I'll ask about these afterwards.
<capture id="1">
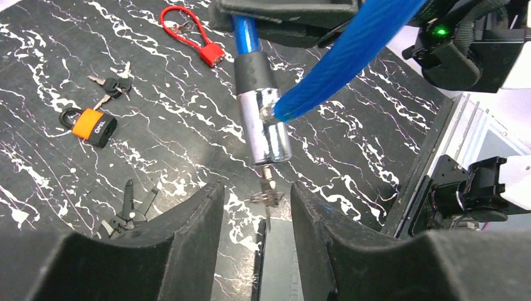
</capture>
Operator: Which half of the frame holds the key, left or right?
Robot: left
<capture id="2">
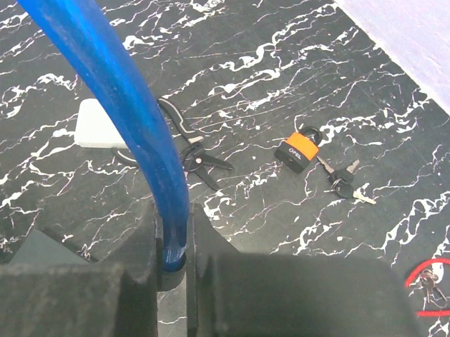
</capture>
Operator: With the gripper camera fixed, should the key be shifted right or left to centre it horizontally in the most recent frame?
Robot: left
